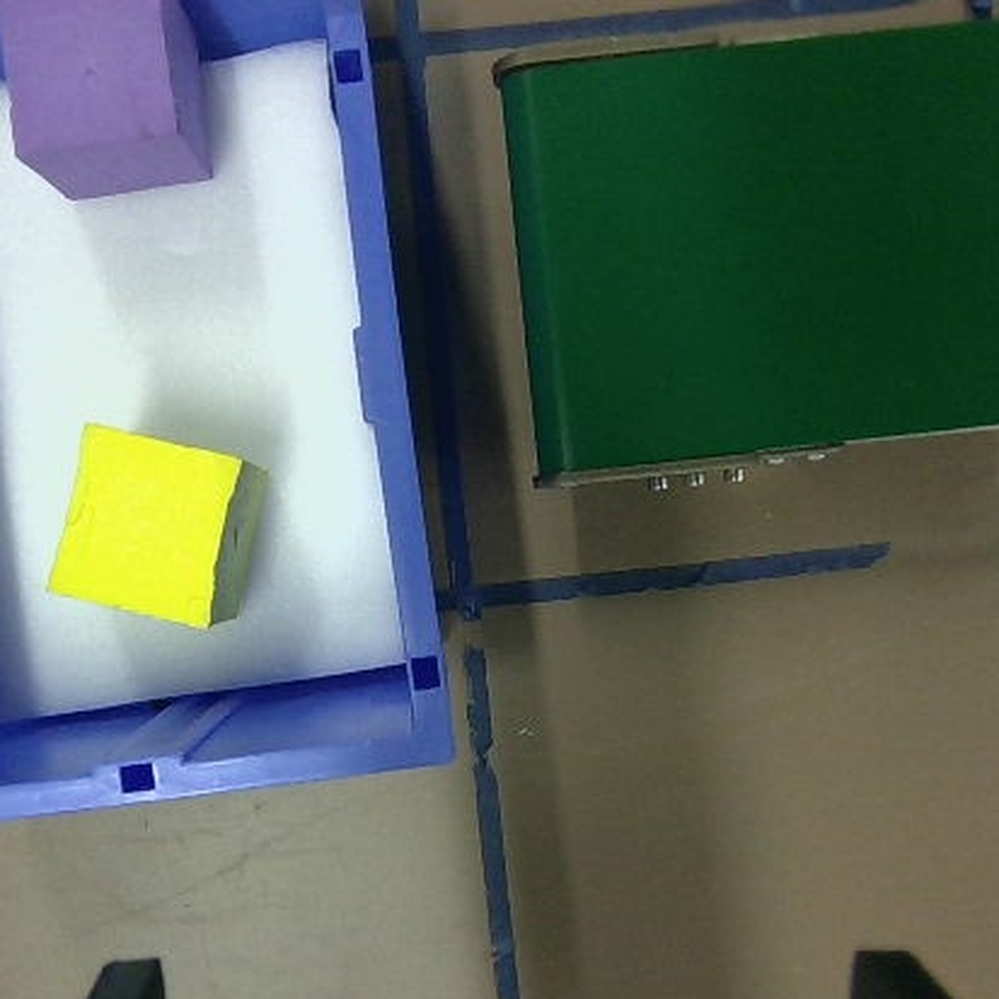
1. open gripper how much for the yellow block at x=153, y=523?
about 57 mm
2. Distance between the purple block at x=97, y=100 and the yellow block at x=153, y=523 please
about 151 mm
